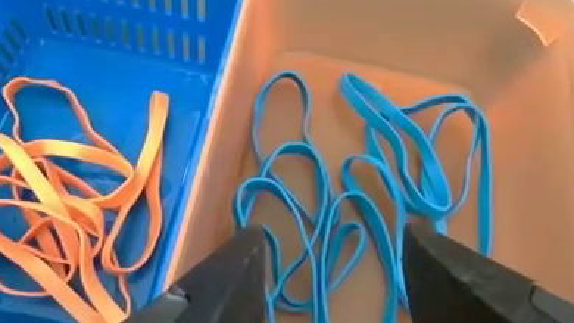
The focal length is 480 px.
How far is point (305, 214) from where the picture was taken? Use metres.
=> 0.201 metres.
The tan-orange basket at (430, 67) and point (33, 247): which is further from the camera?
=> The tan-orange basket at (430, 67).
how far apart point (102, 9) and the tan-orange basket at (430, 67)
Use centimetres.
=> 15.6 centimetres.
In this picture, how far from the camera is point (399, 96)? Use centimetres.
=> 23.4 centimetres.
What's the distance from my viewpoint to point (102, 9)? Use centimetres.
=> 21.0 centimetres.
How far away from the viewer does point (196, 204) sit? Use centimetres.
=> 13.9 centimetres.
